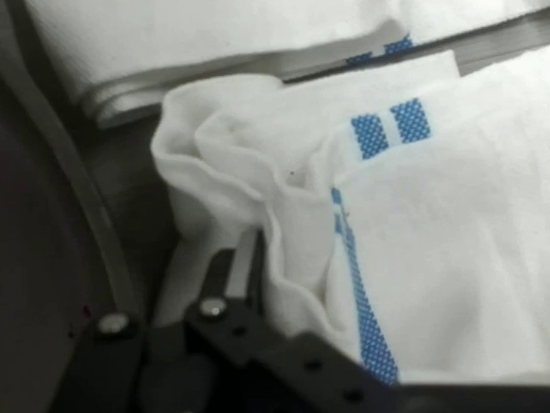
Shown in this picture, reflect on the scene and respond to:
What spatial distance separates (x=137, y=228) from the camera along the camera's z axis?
0.23 metres

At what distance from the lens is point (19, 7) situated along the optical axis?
215 mm

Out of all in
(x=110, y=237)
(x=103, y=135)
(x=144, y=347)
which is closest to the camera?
(x=144, y=347)

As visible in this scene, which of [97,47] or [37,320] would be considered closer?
[97,47]

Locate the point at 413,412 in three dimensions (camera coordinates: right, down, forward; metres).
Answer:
(0.020, 0.030, 0.079)

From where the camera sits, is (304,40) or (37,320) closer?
(304,40)

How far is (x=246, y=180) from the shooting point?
6.40 inches

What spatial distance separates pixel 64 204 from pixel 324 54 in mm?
116

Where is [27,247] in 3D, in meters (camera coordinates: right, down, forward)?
(-0.100, 0.017, 0.231)

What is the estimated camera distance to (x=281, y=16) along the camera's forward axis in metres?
0.18

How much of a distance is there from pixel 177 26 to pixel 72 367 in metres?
0.12

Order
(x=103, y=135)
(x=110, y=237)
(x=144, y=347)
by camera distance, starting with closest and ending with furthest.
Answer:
(x=144, y=347) → (x=110, y=237) → (x=103, y=135)

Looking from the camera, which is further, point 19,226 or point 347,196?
point 19,226

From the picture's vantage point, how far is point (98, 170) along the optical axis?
22.2 cm

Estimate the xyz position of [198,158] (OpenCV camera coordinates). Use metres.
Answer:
(-0.024, -0.015, 0.173)

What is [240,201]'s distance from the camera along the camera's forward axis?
160mm

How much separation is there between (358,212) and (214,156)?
0.05 meters

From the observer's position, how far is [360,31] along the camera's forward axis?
17.5cm

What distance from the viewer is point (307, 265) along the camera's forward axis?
0.16 m

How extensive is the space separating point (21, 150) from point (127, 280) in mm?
87

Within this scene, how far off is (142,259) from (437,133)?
12.6cm

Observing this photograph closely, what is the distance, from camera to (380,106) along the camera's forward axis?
7.06 inches
